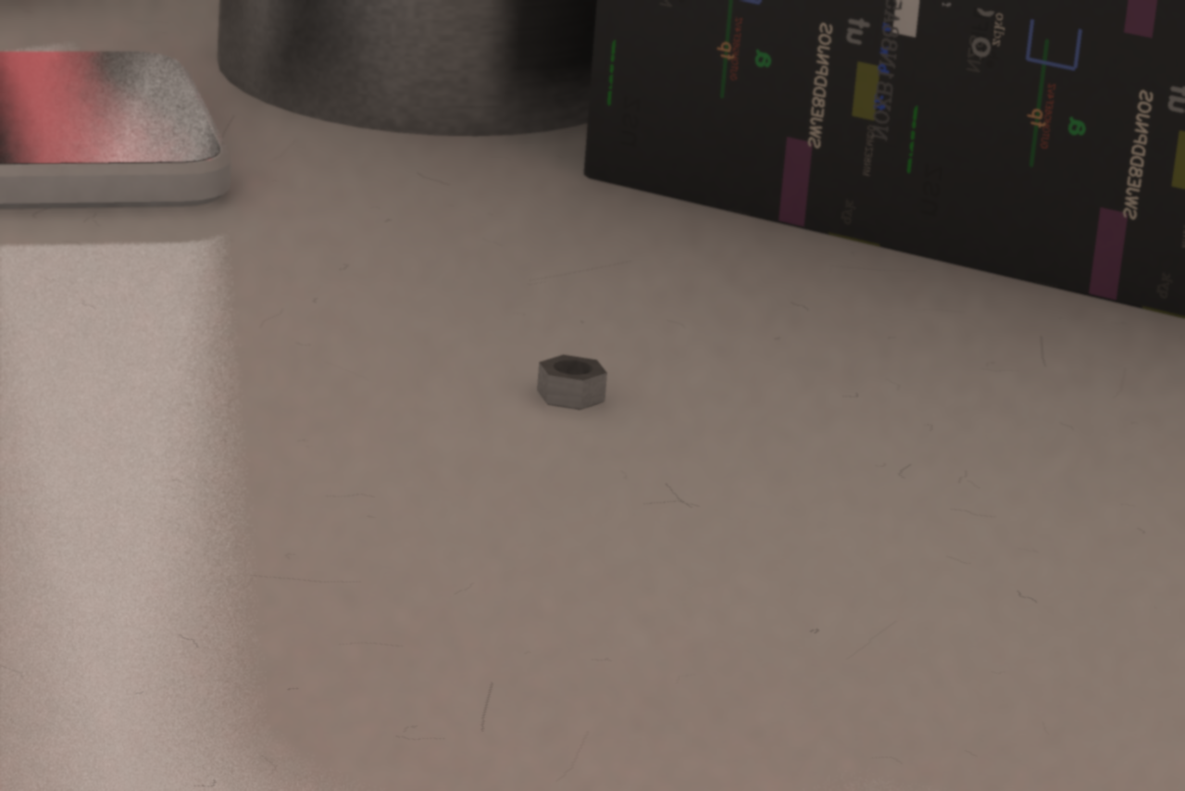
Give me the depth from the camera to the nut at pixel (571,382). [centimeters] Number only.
57.1

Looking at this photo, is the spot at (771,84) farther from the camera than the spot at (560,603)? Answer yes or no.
yes

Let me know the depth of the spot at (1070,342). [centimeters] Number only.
61.7

